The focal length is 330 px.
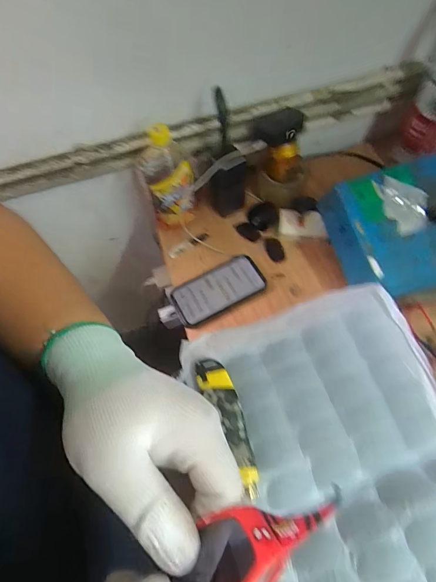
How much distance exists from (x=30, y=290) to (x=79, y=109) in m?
0.355

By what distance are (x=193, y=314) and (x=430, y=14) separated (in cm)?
65.1

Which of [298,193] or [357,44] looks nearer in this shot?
[357,44]

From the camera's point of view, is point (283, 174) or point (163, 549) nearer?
point (163, 549)

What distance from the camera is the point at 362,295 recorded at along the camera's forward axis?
1.376ft

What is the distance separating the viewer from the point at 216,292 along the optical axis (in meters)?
0.576

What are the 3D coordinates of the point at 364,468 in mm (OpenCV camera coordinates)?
(164, 200, 372)

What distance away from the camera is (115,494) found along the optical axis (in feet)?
0.516

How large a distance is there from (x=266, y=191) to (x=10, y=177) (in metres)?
0.448

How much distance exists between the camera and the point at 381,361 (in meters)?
0.406

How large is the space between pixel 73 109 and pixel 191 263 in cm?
30.4

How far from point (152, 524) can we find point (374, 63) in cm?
73.5

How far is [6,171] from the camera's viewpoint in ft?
1.743

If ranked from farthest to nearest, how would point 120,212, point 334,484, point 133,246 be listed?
point 133,246 > point 120,212 > point 334,484

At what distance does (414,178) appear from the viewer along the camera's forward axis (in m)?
0.531

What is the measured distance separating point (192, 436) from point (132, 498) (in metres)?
0.039

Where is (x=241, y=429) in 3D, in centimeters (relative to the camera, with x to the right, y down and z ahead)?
(2.7, 16.0, 38.1)

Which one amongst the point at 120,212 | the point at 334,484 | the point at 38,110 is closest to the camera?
the point at 334,484

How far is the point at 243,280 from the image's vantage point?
0.584 m

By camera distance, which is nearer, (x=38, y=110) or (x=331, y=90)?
(x=38, y=110)

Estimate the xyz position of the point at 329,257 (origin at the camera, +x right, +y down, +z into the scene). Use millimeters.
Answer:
(207, -63, 610)

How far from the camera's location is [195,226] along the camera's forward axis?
0.650m

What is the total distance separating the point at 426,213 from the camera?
512 millimetres
